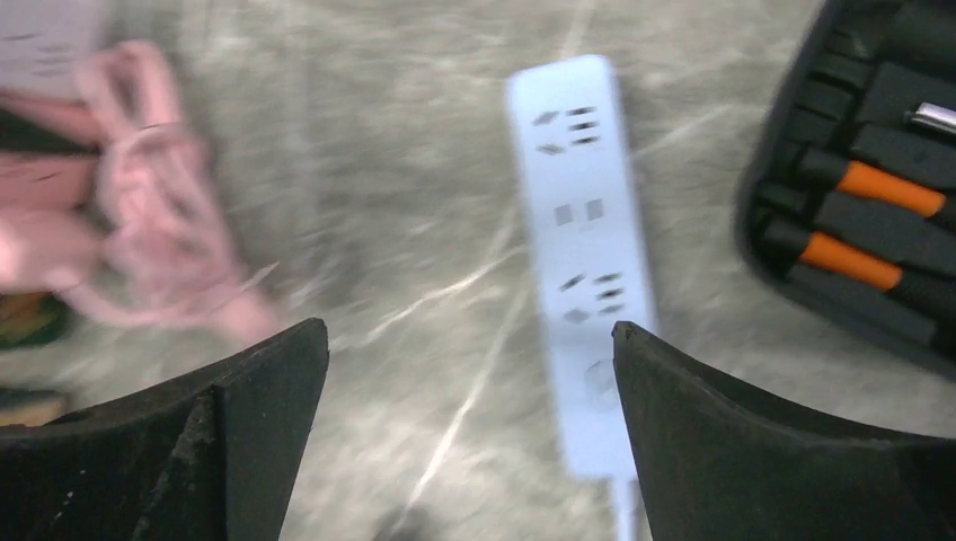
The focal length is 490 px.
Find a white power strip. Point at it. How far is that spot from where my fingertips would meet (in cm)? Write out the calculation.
Where the fingertips would meet: at (467, 329), depth: about 14.9 cm
White power strip: at (582, 214), depth: about 20.3 cm
Forward = object depth - fingertip depth = 20.3 - 14.9 = 5.4 cm
Right of the fingertips: about 4.5 cm
Down from the fingertips: about -4.1 cm
Straight-line distance = sqrt(forward^2 + right^2 + down^2) = sqrt(5.4^2 + 4.5^2 + (-4.1)^2) = 8.1 cm
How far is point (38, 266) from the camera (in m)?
0.248
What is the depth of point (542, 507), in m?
0.231
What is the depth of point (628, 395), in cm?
13.2
